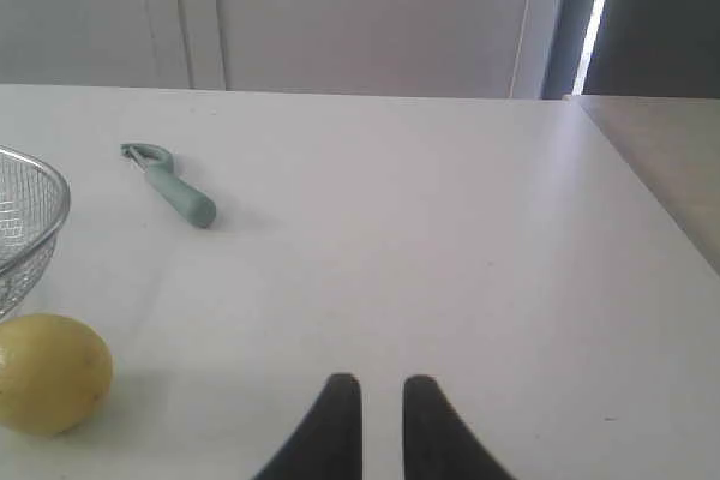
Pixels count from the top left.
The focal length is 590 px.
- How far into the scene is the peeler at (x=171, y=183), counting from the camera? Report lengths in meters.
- 0.479 meters
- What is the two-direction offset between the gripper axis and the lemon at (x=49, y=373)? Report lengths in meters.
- Left 0.153 meters, then down 0.075 meters
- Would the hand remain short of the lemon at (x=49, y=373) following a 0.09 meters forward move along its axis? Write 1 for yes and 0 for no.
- 1
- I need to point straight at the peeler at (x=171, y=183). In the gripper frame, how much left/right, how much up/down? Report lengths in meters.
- Left 0.162 meters, then down 0.034 meters
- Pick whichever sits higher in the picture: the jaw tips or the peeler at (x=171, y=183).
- The peeler at (x=171, y=183)
